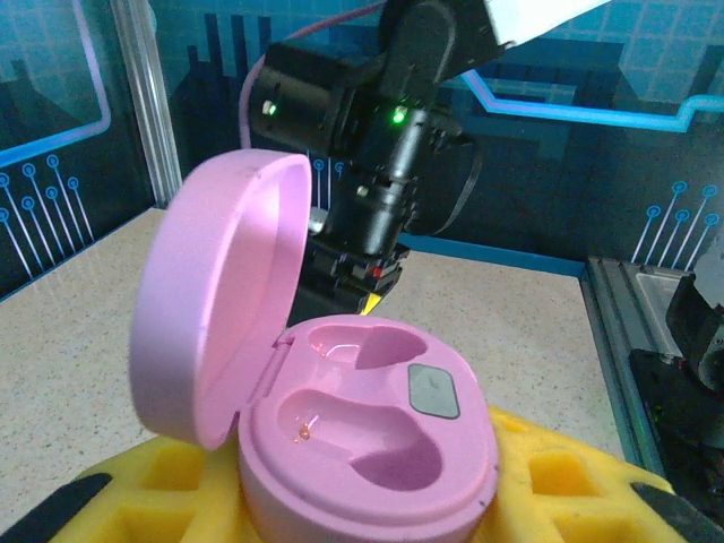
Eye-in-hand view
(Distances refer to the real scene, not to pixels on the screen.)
[request] Distance from point <639, 51> to point <502, 471>? No need to be exact. Tell me briefly.
[reply] 63 centimetres
[request] closer one? point <267, 411> / point <554, 265>
Tell me briefly.
[reply] Looks like point <267, 411>.
[request] Now find how far point <415, 381> is from point <312, 251>. No need to be exact. Answer in a sentence.
[reply] I'd say 23 centimetres.
[request] How far do you reckon point <267, 411> is from point <554, 265>? No need to be exact. Tell me briefly.
[reply] Roughly 69 centimetres.
